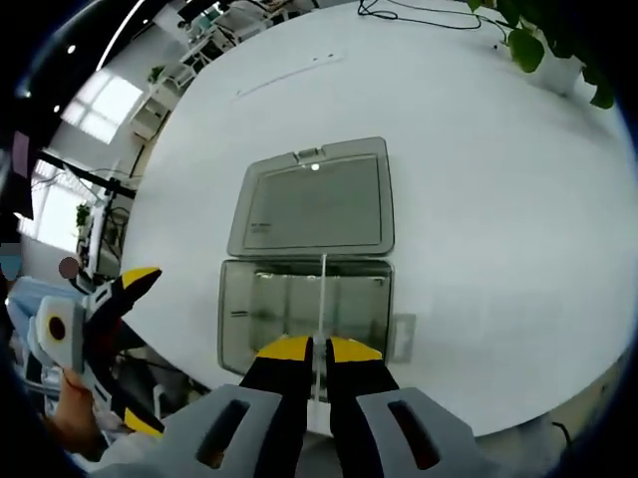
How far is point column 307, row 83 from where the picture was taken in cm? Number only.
29
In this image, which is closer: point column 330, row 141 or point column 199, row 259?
point column 330, row 141
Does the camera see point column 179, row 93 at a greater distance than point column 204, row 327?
yes
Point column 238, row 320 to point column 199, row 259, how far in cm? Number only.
13
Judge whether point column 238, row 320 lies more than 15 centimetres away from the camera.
yes
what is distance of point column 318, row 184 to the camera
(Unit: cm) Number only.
20
